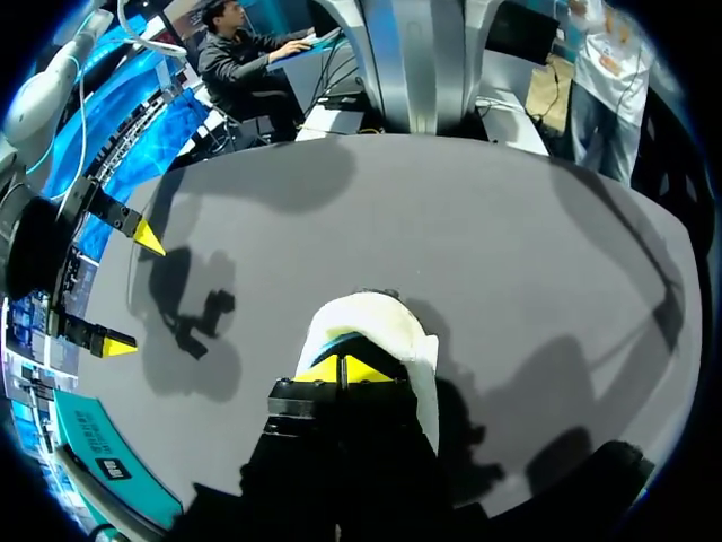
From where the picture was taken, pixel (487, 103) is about 61 cm away.
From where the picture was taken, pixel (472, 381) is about 17 cm away.
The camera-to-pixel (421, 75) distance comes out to 40 cm.
